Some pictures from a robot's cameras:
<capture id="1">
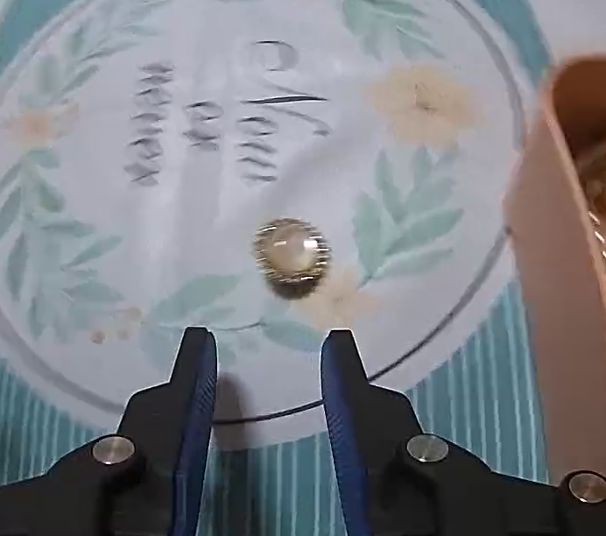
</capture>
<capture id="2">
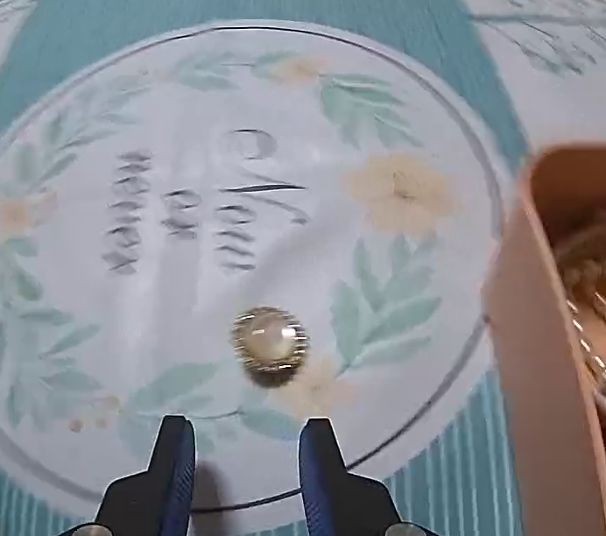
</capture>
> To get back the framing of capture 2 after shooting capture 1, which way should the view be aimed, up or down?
up
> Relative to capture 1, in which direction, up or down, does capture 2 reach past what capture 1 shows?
up
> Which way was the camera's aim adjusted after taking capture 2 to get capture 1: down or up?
down
